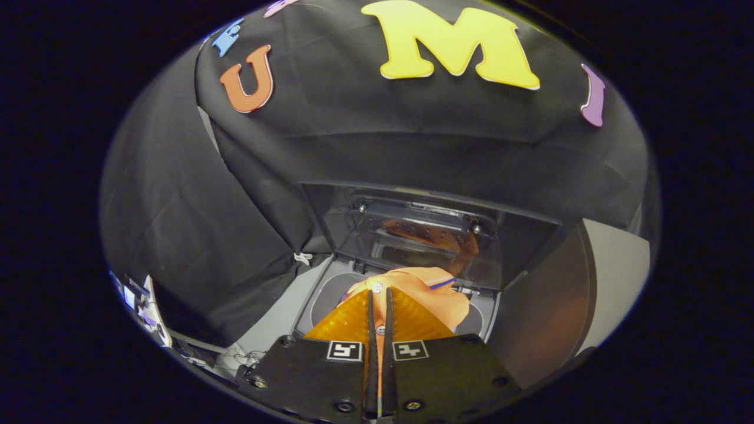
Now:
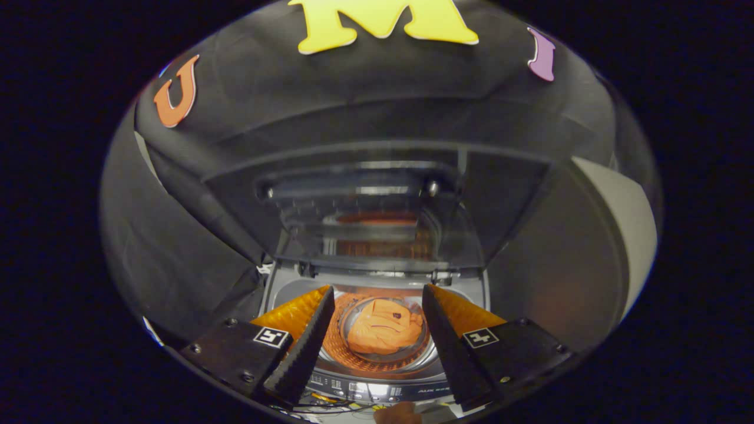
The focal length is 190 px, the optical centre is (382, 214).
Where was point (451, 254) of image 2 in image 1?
[477, 276]
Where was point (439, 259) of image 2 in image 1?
[466, 278]
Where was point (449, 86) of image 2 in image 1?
[507, 129]
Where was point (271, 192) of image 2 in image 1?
[362, 208]
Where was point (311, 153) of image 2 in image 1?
[402, 192]
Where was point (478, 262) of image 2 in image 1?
[496, 286]
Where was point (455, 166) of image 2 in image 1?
[494, 219]
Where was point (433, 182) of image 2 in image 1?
[477, 226]
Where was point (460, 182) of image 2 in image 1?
[495, 229]
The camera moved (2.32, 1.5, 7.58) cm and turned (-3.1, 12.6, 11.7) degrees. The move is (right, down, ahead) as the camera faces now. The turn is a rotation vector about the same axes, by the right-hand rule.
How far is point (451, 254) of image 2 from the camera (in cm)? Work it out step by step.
In image 1: (477, 276)
Lens distortion: too large to triangulate
Depth by eye ≈ 22.0 cm
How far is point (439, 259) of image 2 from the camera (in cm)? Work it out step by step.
In image 1: (466, 278)
Lens distortion: too large to triangulate
Depth by eye ≈ 23.4 cm
